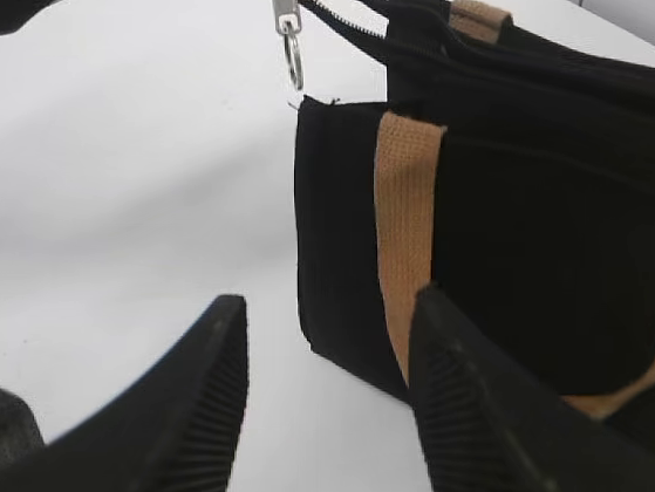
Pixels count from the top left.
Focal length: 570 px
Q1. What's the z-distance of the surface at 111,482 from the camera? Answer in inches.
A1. 2.4

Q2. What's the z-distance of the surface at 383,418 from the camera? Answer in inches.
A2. 12.1

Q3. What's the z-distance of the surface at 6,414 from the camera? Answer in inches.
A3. 13.6

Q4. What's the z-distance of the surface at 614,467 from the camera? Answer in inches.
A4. 2.5

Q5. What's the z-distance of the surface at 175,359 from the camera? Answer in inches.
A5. 3.6

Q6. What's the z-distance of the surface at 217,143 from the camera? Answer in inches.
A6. 17.9

